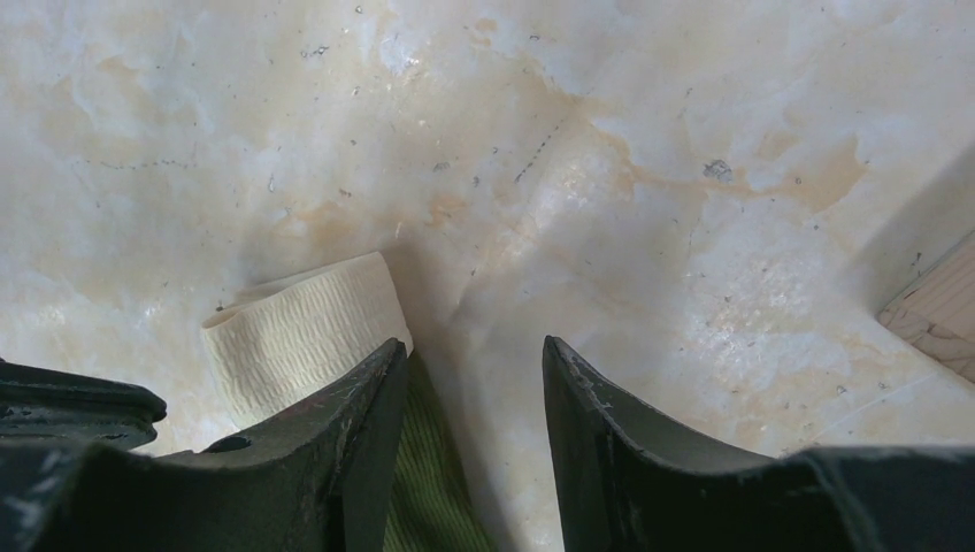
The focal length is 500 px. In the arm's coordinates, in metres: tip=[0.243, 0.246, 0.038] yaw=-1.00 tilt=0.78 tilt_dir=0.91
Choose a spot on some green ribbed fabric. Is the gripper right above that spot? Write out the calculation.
Green ribbed fabric: at (431, 523)
Going straight down, the gripper lands at: (497, 328)
Gap right in the picture: about -0.019 m
Gap up in the picture: about -0.068 m
Picture right, in the arm's axes = (cos(yaw), sin(yaw)) = (cos(-1.00), sin(-1.00)) = (0.540, -0.841)
Picture up, in the arm's axes = (-sin(yaw), cos(yaw)) = (0.841, 0.540)
Move = gap right * picture right + gap up * picture up = -0.019 * (0.540, -0.841) + (-0.068) * (0.841, 0.540) = (-0.067, -0.021) m
Target = tip + move = (0.243, 0.246) + (-0.067, -0.021) = (0.176, 0.225) m
Distance to move = sqrt((-0.067)^2 + (-0.021)^2) = 0.070 m
Lined up (within 0.02 m)? 0.070 >= 0.02, so no
